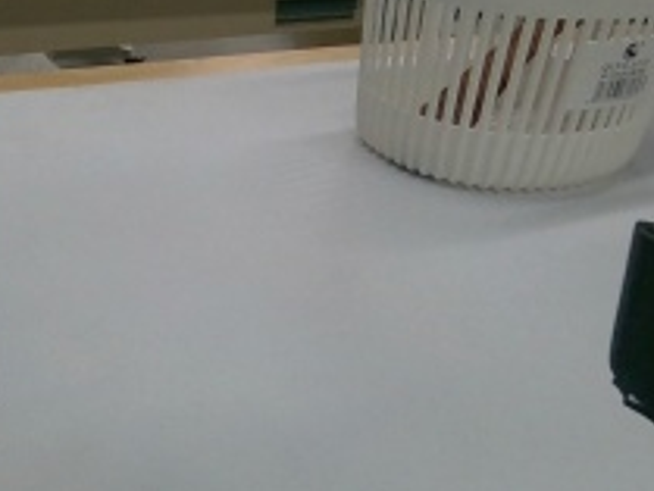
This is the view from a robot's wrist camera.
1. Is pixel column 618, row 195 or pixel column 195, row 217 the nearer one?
Should be pixel column 195, row 217.
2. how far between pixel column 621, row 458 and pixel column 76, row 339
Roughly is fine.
Around 16 centimetres, point to point.
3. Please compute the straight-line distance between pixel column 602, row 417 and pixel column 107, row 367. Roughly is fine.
About 15 centimetres apart.
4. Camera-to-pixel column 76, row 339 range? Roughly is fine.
21 centimetres or so.
